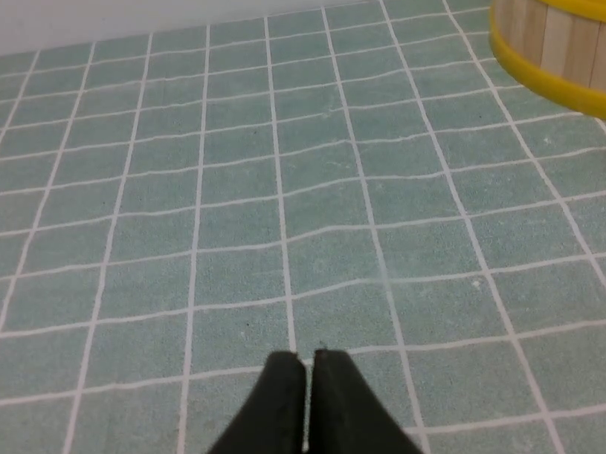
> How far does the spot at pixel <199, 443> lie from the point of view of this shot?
26.6 centimetres or so.
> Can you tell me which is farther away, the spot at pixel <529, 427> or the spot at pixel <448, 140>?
The spot at pixel <448, 140>, by depth.
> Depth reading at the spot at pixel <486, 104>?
42.5 centimetres from the camera.
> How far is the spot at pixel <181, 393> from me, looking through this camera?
Depth: 28.5 centimetres.
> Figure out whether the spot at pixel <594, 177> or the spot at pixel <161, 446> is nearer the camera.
The spot at pixel <161, 446> is closer to the camera.
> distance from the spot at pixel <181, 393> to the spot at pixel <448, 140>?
They're about 21.8 centimetres apart.
